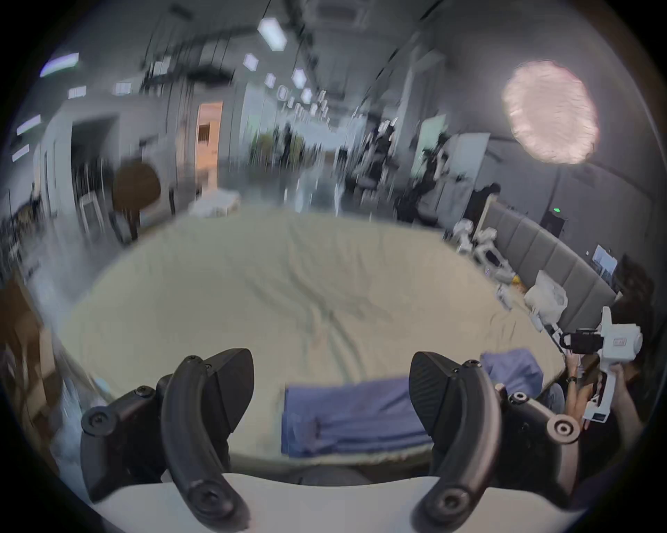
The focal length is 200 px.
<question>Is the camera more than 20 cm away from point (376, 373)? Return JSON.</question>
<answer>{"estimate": true}</answer>
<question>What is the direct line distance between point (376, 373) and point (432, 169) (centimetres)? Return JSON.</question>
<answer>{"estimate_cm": 299}</answer>
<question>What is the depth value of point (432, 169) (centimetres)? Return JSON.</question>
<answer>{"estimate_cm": 244}</answer>
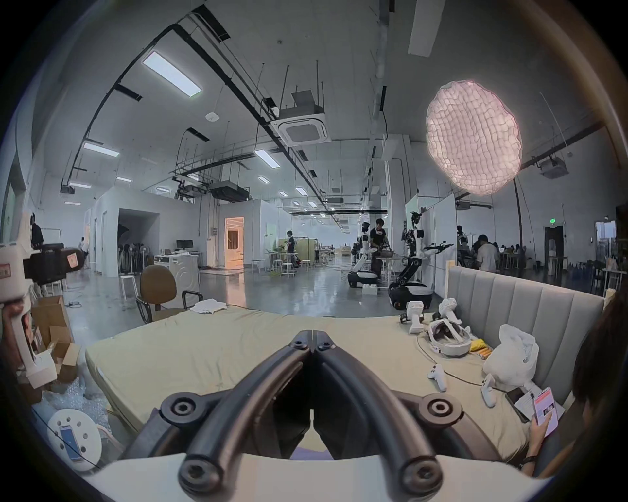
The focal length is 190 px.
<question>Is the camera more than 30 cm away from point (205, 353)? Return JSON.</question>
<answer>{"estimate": true}</answer>
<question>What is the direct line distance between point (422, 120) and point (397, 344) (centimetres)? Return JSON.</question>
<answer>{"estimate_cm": 681}</answer>
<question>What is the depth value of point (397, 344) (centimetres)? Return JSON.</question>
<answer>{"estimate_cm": 81}</answer>
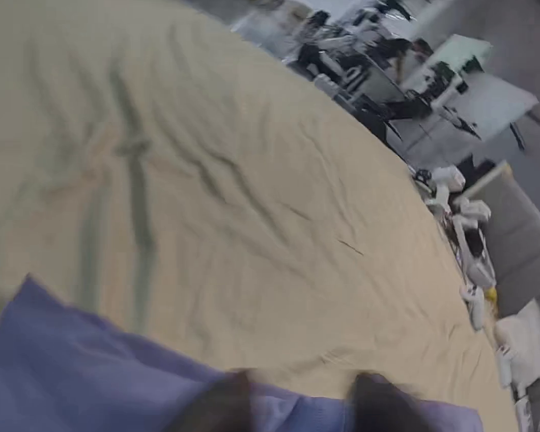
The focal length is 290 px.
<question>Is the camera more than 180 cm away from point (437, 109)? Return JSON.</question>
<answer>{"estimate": true}</answer>
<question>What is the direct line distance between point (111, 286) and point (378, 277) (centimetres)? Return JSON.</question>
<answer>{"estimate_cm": 34}</answer>
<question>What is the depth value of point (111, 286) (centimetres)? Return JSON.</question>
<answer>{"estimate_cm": 17}</answer>
